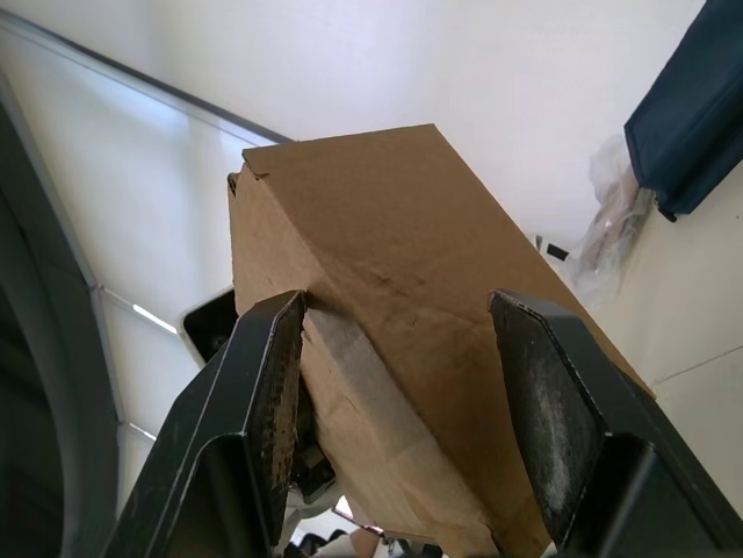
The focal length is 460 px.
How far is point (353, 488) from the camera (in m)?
0.151
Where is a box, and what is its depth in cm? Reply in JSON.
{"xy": [394, 257], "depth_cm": 10.9}
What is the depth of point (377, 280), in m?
0.103
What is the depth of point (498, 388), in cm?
9.9
